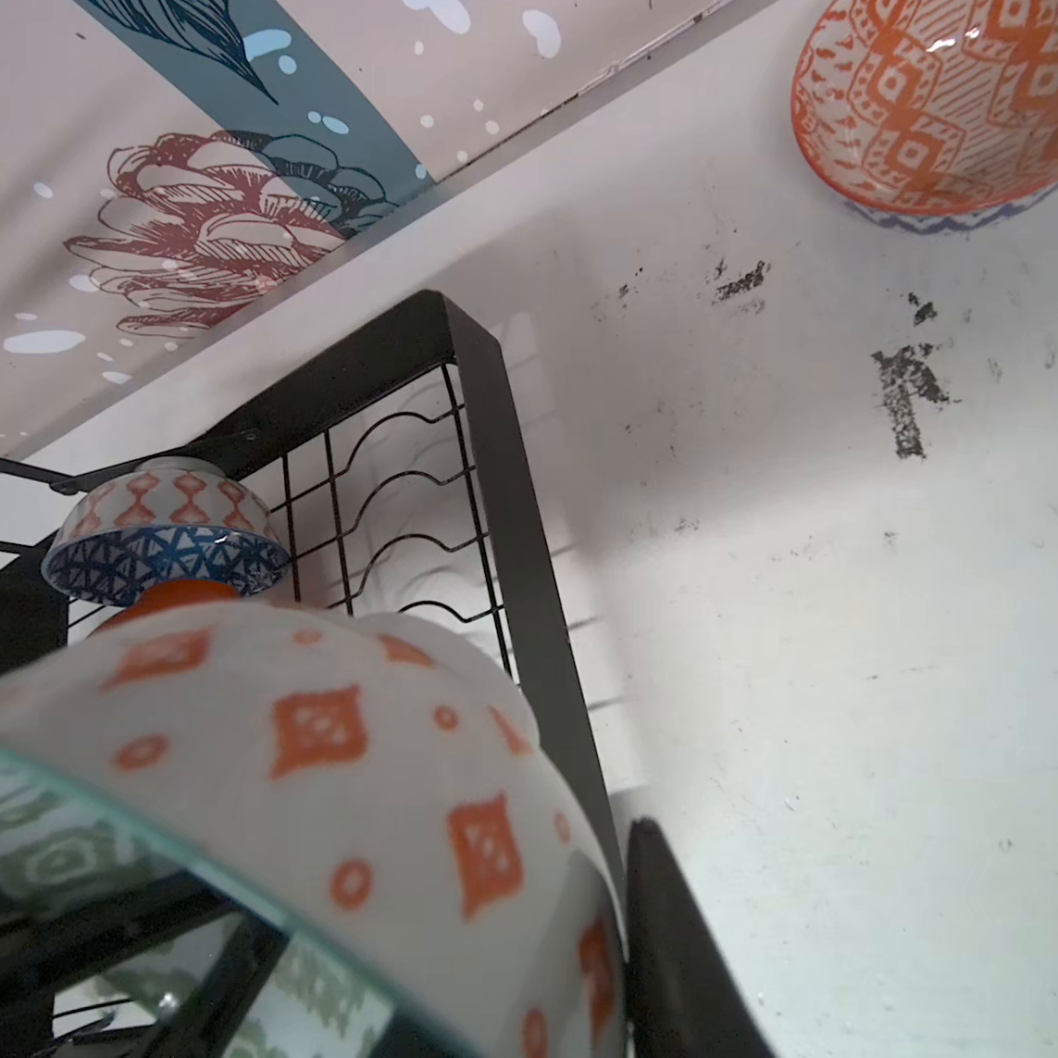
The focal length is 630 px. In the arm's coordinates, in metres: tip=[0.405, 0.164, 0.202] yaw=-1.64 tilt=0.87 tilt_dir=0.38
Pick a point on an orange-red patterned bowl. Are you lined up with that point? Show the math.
Orange-red patterned bowl: at (982, 60)
Going straight down, the gripper lands at: (561, 851)
Error right in the picture ≈ 0.114 m
Error up in the picture ≈ 0.255 m
Picture right, in the arm's axes = (cos(yaw), sin(yaw)) = (cos(-1.64), sin(-1.64)) = (-0.069, -0.998)
Picture up, in the arm's axes = (-sin(yaw), cos(yaw)) = (0.998, -0.069)
Move = error right · picture right + error up · picture up = 0.114 · (-0.069, -0.998) + 0.255 · (0.998, -0.069) = (0.247, -0.131) m
Goal = tip + move = (0.405, 0.164) + (0.247, -0.131) = (0.652, 0.033) m
Length of the move = √(0.247² + (-0.131)²) = 0.280 m
Lined up (within 0.02 m)? 0.280 ≥ 0.02, so no
